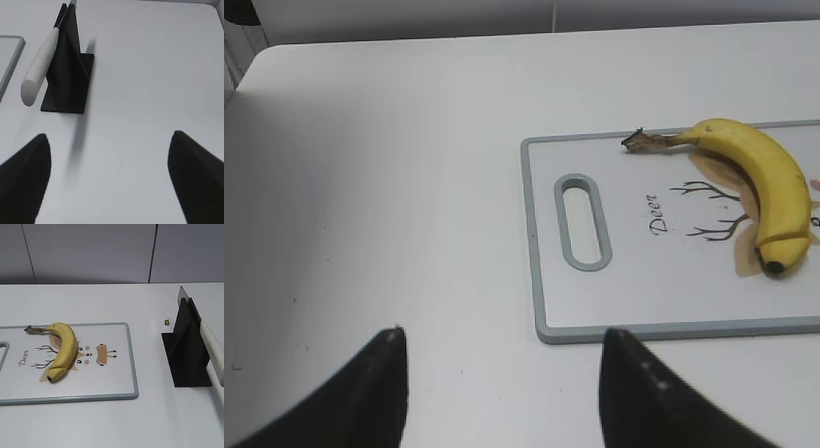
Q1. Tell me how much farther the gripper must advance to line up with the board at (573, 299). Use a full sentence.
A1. The along-axis distance from the fingertips to the board at (573, 299) works out to 24.8 cm.

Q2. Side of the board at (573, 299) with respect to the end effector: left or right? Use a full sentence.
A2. Relative to my fingers, the board at (573, 299) is on my right.

